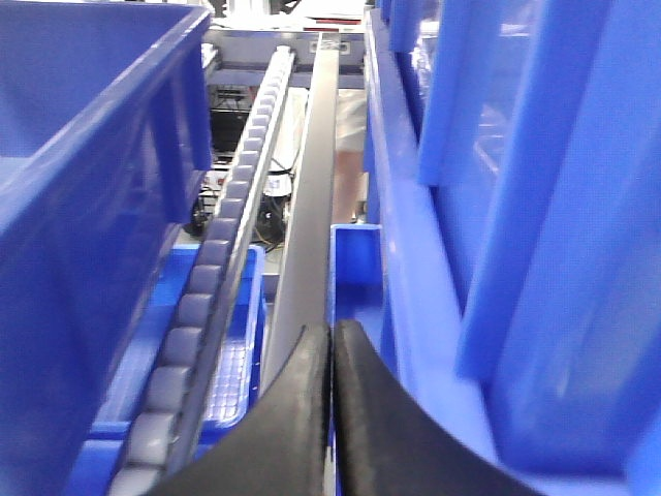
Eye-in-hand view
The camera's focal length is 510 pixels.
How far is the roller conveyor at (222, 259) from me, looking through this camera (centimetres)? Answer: 44.6cm
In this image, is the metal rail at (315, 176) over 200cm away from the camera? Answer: no
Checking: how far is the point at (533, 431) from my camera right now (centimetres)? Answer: 16.1cm
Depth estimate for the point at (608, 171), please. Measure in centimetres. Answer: 11.4cm
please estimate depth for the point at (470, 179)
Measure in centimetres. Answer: 20.7cm
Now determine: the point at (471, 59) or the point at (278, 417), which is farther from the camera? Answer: the point at (471, 59)
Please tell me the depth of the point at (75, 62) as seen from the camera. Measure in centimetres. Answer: 51.3cm
